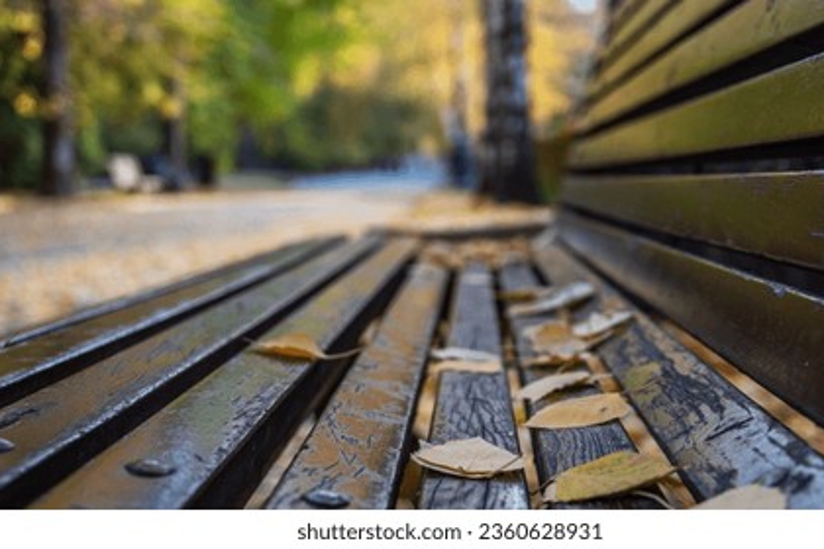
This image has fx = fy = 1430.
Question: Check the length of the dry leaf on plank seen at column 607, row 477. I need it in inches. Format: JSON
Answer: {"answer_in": 2.6}

